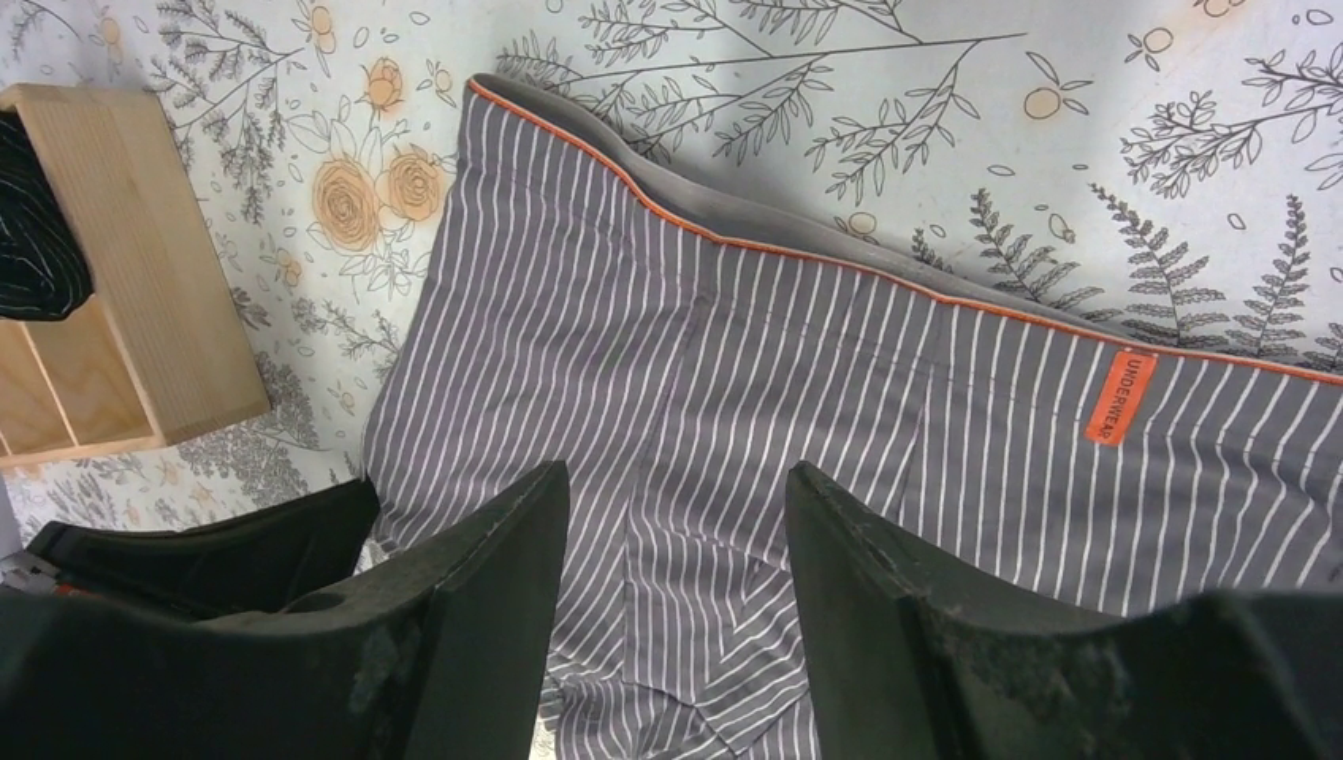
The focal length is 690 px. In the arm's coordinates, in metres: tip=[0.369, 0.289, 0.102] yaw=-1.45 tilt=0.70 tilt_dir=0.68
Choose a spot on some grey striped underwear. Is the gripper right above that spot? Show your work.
Grey striped underwear: pixel (669, 352)
Where the gripper would land: (793, 365)
Gap right in the picture ≈ -0.046 m
Gap up in the picture ≈ 0.001 m
Picture right, in the arm's axes = (cos(yaw), sin(yaw)) = (cos(-1.45), sin(-1.45)) = (0.121, -0.993)
Picture up, in the arm's axes = (-sin(yaw), cos(yaw)) = (0.993, 0.121)
Move = gap right × picture right + gap up × picture up = -0.046 × (0.121, -0.993) + 0.001 × (0.993, 0.121) = (-0.005, 0.046) m
Goal = tip + move = (0.369, 0.289) + (-0.005, 0.046) = (0.364, 0.335) m
Distance to move = √((-0.005)² + 0.046²) = 0.046 m
Lined up (within 0.02 m)? 0.046 ≥ 0.02, so no
